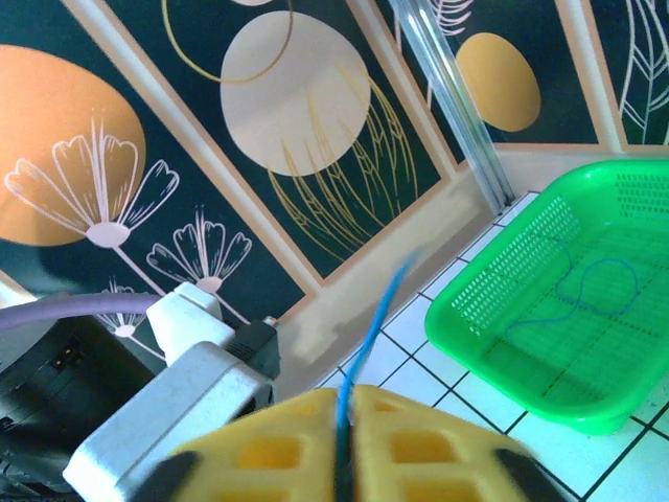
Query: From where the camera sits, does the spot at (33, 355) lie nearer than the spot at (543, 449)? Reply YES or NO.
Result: YES
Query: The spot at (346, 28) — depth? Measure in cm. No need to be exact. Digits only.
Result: 67
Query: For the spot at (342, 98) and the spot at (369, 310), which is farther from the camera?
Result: spot at (369, 310)
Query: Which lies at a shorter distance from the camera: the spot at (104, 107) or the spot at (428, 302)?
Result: spot at (104, 107)
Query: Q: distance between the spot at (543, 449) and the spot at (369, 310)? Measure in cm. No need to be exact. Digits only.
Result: 43
